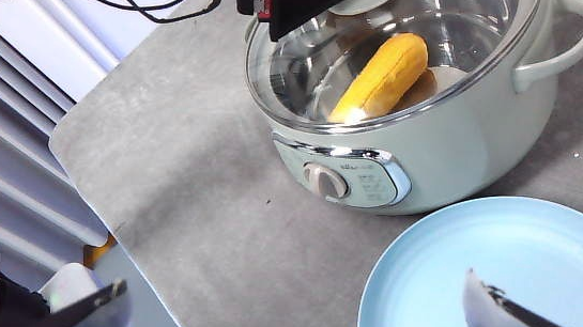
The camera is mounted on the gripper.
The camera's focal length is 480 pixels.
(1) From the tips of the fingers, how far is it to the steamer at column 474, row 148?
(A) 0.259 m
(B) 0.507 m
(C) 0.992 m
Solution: (A) 0.259 m
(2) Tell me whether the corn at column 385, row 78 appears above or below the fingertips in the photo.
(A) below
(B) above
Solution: (B) above
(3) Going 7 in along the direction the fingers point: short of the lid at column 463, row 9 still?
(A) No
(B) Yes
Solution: (B) Yes
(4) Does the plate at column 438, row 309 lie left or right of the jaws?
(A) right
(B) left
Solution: (A) right
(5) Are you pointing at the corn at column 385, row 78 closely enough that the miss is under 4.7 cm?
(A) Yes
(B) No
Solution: (B) No
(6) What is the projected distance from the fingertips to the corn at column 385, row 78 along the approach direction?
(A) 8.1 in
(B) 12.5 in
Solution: (B) 12.5 in
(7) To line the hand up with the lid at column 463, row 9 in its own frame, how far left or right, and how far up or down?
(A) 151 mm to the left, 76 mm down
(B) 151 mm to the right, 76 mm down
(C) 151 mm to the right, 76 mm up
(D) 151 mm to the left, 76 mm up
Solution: (C) 151 mm to the right, 76 mm up
